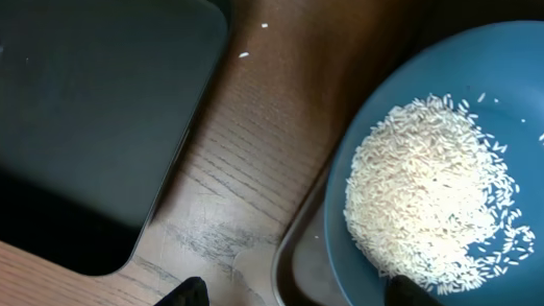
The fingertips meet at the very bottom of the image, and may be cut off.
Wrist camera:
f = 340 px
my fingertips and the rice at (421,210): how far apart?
6.2 inches
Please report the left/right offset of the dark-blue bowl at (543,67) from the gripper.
right 5.7 inches
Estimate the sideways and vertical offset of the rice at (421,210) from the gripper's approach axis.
right 3.3 inches, down 2.0 inches
